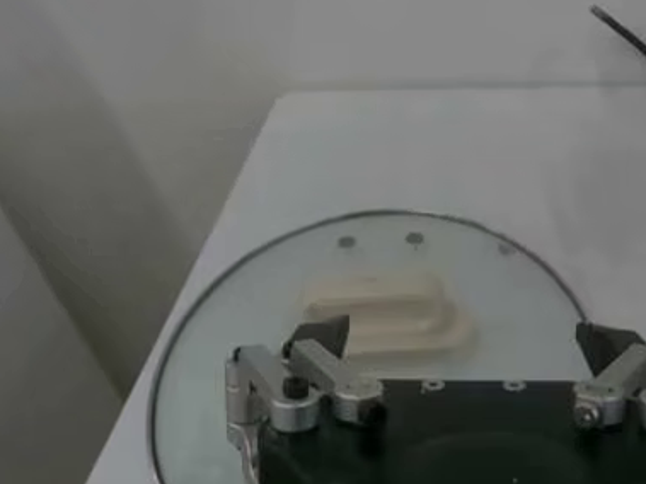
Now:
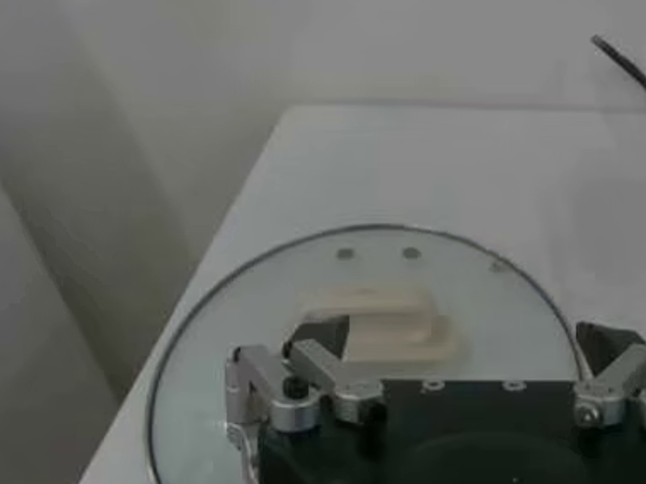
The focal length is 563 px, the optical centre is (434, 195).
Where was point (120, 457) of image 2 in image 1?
[122, 458]
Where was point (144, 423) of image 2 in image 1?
[146, 423]
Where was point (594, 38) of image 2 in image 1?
[592, 8]
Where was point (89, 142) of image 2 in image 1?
[78, 139]
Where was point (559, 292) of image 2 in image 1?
[569, 271]
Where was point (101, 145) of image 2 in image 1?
[90, 142]
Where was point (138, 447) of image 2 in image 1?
[142, 447]
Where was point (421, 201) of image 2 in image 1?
[422, 184]
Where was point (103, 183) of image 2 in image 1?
[94, 180]
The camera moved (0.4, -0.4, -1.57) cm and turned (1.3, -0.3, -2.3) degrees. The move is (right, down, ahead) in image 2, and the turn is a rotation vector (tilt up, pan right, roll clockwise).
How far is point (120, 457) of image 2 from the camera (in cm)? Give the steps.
Same point in image 1: (122, 458)
Lens distortion: small
Without the rotation = (122, 458) rotated by (-1.3, 0.3, 2.3) degrees = (112, 460)
Shift in x = 112 - 120 = -8 px, too small to triangulate
Depth by eye ≈ 33.2 cm
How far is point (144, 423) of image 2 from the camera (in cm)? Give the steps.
Same point in image 1: (146, 423)
Lens distortion: small
Without the rotation = (146, 423) rotated by (-1.3, 0.3, 2.3) degrees = (138, 426)
Shift in x = 138 - 144 = -6 px, too small to triangulate
Depth by eye ≈ 34.2 cm
